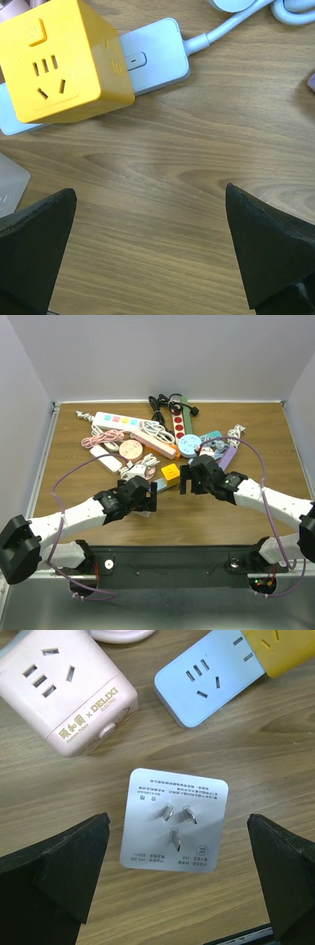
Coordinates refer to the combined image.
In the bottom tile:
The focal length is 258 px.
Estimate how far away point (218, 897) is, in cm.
23.4
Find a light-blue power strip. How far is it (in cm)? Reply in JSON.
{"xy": [207, 682], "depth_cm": 17.4}
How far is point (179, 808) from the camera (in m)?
0.151
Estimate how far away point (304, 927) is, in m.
0.082
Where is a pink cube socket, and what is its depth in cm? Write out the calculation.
Location: (62, 693)
Endpoints: (24, 719), (100, 648)
Size in pixels = √((100 - 24)² + (719 - 648)²) = 104 px
Real size ≈ 5.5 cm
Depth = focal length × real size / size in pixels = 258 × 5.5 / 104 = 13.6 cm
